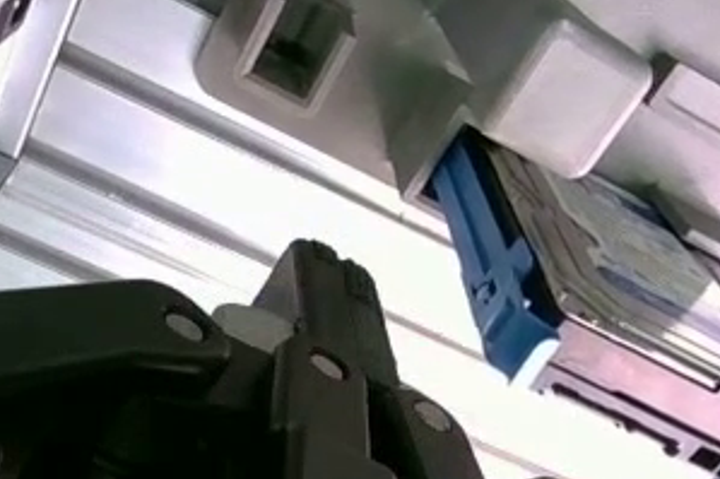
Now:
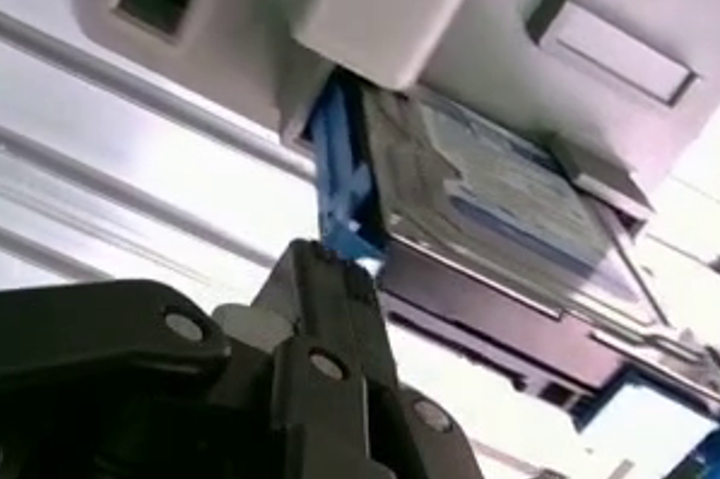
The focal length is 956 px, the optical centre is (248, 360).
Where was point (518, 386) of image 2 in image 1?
[670, 451]
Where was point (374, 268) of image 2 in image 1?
[553, 348]
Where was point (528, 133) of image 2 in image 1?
[630, 186]
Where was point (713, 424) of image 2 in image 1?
out of view
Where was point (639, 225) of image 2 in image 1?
out of view
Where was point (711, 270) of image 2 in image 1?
out of view
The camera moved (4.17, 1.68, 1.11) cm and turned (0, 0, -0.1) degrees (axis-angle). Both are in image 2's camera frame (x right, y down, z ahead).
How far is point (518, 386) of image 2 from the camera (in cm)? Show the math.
Match in image 1: (670, 451)
Lens distortion: small
Without the rotation = (670, 451) rotated by (0, 0, 0.1) degrees = (670, 452)
Parallax in x = 670 - 518 = 152 px
Pixels from centre = 670 - 248 = 422 px
Depth = (focal length · move right - pixels from centre · move ahead) / parallax = (956 · 4.17 - 422 · 1.11) / 152 = (3986.52 - 468.42) / 152 = 3518.1 / 152 = 23.1 cm
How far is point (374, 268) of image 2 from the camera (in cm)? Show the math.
Match in image 1: (553, 348)
Lens distortion: small
Without the rotation = (553, 348) rotated by (0, 0, 0.1) degrees = (553, 349)
Parallax in x = 553 - 374 = 179 px
Pixels from centre = 553 - 248 = 305 px
Depth = (focal length · move right - pixels from centre · move ahead) / parallax = (956 · 4.17 - 305 · 1.11) / 179 = (3986.52 - 338.55) / 179 = 3647.97 / 179 = 20.4 cm
